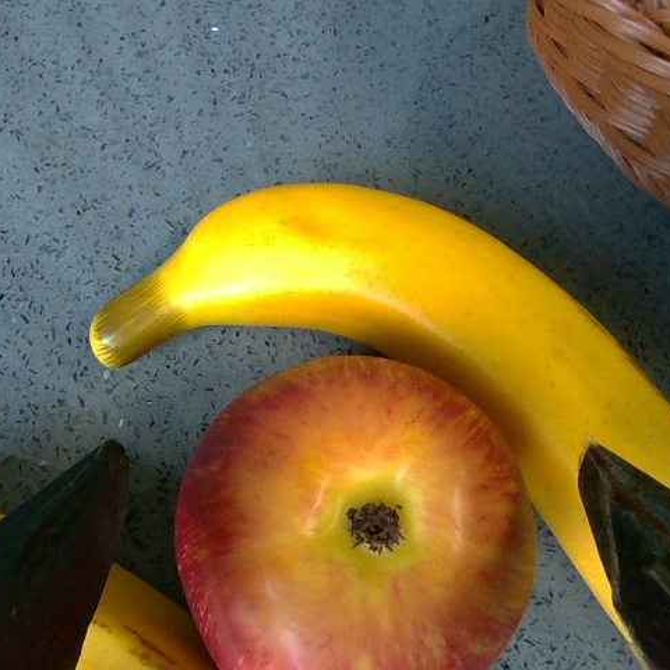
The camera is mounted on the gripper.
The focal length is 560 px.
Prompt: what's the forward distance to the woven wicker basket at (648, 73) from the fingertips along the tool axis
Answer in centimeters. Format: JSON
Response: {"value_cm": 7.3}

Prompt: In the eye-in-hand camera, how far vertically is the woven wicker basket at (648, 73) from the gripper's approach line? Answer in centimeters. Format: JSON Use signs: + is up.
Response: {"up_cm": 5.9}

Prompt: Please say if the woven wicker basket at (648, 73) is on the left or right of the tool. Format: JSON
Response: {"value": "right"}

